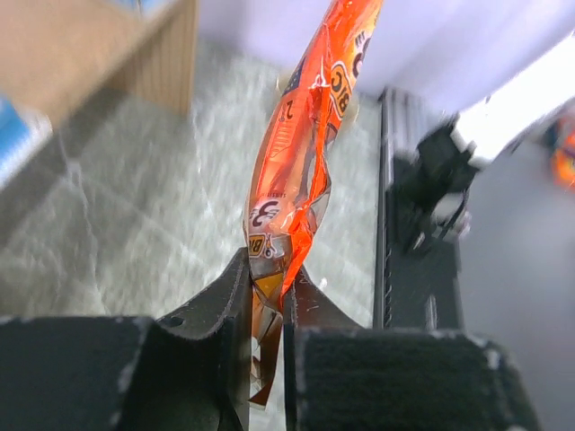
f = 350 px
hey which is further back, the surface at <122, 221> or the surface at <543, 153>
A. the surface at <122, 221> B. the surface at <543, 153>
B
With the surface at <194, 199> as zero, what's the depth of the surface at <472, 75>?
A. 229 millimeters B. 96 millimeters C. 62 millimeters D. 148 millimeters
A
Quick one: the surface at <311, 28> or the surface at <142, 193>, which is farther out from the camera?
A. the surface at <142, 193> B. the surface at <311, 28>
B
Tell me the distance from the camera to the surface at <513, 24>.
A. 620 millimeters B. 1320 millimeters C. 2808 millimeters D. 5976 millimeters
A
